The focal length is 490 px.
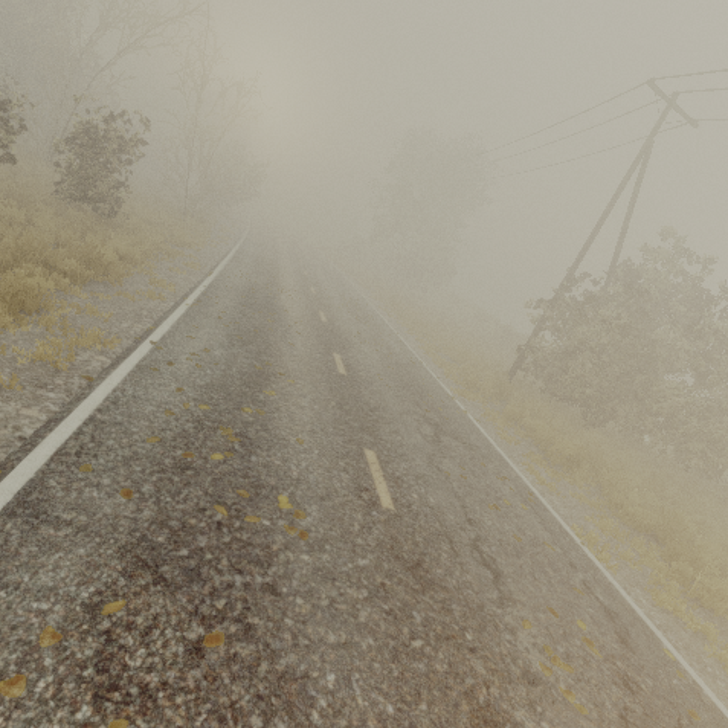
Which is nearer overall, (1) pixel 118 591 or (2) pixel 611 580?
(1) pixel 118 591

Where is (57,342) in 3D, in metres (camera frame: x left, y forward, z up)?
(4.36, 7.02, 0.30)

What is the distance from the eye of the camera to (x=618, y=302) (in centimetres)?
1805

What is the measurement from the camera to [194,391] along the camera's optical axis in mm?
6940

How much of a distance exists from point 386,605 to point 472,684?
899 mm

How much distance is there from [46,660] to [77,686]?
0.25 meters

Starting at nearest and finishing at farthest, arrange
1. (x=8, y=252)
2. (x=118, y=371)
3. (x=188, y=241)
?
(x=118, y=371), (x=8, y=252), (x=188, y=241)

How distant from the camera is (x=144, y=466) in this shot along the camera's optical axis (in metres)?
4.88

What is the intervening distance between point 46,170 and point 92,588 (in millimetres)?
22759

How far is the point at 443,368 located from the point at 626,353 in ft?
20.4

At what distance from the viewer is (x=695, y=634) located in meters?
6.76

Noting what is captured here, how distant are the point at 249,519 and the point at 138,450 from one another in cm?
144

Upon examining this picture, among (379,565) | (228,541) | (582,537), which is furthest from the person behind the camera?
(582,537)

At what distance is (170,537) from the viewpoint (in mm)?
4087

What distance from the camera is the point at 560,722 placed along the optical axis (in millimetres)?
3861

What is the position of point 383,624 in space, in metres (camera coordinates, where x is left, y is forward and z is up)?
(-0.17, 4.07, -2.18)

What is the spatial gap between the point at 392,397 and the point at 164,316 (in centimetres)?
499

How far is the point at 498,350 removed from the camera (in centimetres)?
2859

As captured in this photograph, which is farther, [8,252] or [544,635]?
[8,252]

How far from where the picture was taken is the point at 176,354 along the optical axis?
26.3 ft

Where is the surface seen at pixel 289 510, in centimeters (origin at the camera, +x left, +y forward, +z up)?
(77, 507, -152)

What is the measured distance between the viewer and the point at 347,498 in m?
5.76

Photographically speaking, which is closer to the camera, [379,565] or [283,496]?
[379,565]
